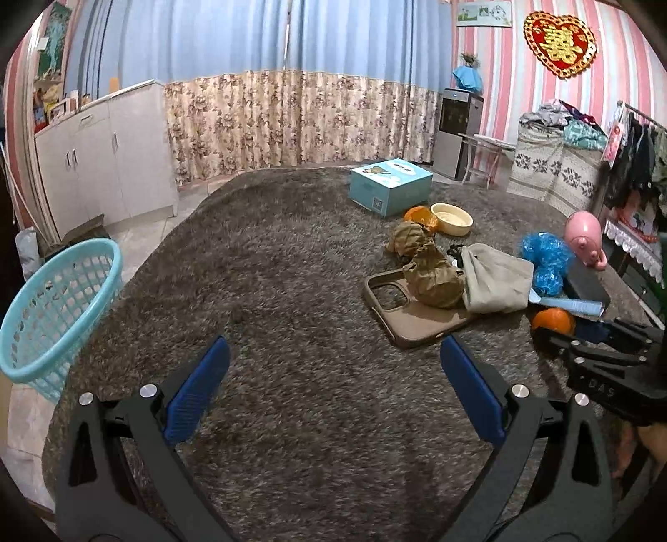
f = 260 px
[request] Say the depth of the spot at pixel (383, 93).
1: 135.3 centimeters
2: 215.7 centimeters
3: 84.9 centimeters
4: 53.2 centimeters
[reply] 2
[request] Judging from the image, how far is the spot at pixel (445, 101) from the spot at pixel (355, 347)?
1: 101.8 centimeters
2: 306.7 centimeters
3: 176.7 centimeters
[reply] 2
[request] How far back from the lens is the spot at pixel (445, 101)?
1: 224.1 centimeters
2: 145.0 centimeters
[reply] 1
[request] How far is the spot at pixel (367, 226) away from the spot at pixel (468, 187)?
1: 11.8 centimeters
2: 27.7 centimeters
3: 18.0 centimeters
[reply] 2
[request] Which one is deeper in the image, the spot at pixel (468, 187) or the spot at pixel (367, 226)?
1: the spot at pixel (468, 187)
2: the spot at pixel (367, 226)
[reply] 1
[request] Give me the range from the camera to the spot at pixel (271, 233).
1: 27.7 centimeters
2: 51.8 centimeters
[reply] 1
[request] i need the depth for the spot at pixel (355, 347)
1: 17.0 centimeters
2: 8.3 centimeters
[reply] 1
